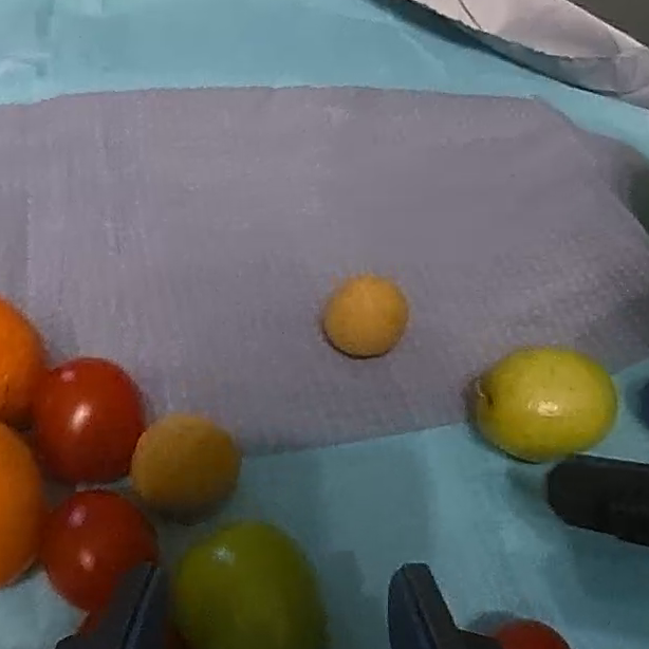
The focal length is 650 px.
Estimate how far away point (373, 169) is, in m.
0.254
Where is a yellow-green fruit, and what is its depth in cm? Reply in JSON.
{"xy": [548, 401], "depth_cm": 17.6}
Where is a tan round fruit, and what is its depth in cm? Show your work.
Location: (366, 315)
Edge pixels: (322, 316), (408, 316)
Size in the image = 408 - 322 = 86 px
True size: about 2.7 cm
Distance = focal length * true size / size in the image = 650 * 2.7 / 86 = 20.4 cm
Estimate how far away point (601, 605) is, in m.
0.162
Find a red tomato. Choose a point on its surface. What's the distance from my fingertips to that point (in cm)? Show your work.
Where the fingertips would meet: pixel (283, 583), depth: about 13.1 cm
Red tomato: pixel (89, 410), depth: about 15.5 cm
Ahead = object depth - fingertip depth = 15.5 - 13.1 = 2.4 cm
Right of the fingertips: about -4.7 cm
Down from the fingertips: about -3.5 cm
Distance = sqrt(ahead^2 + right^2 + down^2) = sqrt(2.4^2 + (-4.7)^2 + (-3.5)^2) = 6.3 cm
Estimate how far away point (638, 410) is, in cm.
19.4
